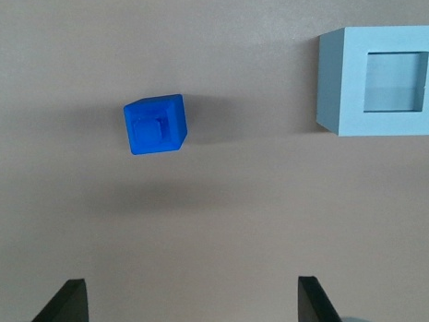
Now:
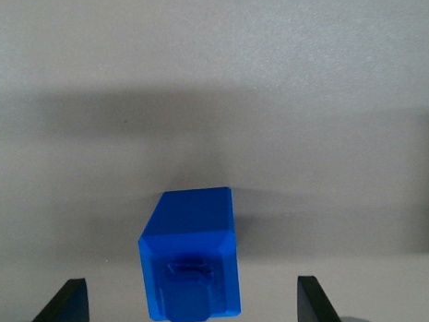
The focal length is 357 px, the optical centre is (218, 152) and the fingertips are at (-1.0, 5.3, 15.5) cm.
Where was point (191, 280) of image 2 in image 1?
[149, 121]
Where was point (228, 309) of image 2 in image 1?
[172, 145]
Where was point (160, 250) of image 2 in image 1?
[135, 111]
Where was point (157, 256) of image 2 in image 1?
[133, 115]
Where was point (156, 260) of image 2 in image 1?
[133, 118]
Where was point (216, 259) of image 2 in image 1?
[164, 116]
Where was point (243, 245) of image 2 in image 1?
[191, 133]
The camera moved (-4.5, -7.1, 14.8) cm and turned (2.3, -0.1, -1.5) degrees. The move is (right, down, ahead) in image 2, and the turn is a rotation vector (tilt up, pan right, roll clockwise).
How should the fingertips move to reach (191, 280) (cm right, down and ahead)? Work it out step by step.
In image 1: (149, 121)
Lens distortion: small
Without the rotation = (149, 121) rotated by (-2.3, 0.1, 1.5) degrees = (150, 134)
Disparity in y = 134 - 280 = -146 px
Pixels from centre = 134 - 152 = -18 px
Depth = (focal length * move down - pixels from centre * move ahead) / disparity = (357 * (-7.1) - (-18) * 14.8) / (-146) = (-2534.7 - (-266.4)) / (-146) = -2268.3 / (-146) = 15.5 cm
Right of the camera = (x - centre x) * depth / focal length = (191 - 218) * 15.5 / 357 = -1.2 cm
Down from the camera = (y - centre y) * depth / focal length = (280 - 152) * 15.5 / 357 = 5.6 cm
From the fingertips = (right, down, depth) - fingertips = (-1.2, 5.6, 15.5) - (-1.0, 5.3, 15.5) = (-0.2, 0.3, 0.0) cm
If I closed now, would that point be between the fingertips? yes
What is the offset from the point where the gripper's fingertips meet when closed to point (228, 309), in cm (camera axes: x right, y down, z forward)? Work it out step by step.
In image 1: (172, 145)
Lens distortion: small
Without the rotation = (172, 145) rotated by (-2.3, 0.1, 1.5) degrees = (173, 158)
Disparity in y = 158 - 309 = -151 px
Pixels from centre = 158 - 152 = 6 px
Depth = (focal length * move down - pixels from centre * move ahead) / disparity = (357 * (-7.1) - 6 * 14.8) / (-151) = (-2534.7 - 88.8) / (-151) = -2623.5 / (-151) = 17.4 cm
Right of the camera = (x - centre x) * depth / focal length = (228 - 218) * 17.4 / 357 = 0.5 cm
Down from the camera = (y - centre y) * depth / focal length = (309 - 152) * 17.4 / 357 = 7.7 cm
From the fingertips = (right, down, depth) - fingertips = (0.5, 7.7, 17.4) - (-1.0, 5.3, 15.5) = (1.5, 2.4, 1.9) cm
If I closed now, would that point be between the fingertips? no
